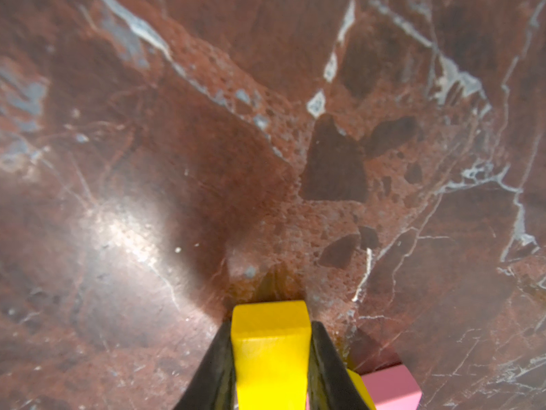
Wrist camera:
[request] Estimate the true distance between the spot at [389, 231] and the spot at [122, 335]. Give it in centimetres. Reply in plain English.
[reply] They're about 11 centimeters apart.
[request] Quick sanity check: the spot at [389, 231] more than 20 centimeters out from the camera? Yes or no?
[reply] No.
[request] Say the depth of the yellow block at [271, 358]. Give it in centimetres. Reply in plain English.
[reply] 8 centimeters, roughly.
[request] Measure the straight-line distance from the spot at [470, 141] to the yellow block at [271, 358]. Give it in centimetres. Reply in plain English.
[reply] About 10 centimeters apart.
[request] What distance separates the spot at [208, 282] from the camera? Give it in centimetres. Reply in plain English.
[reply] Roughly 9 centimeters.
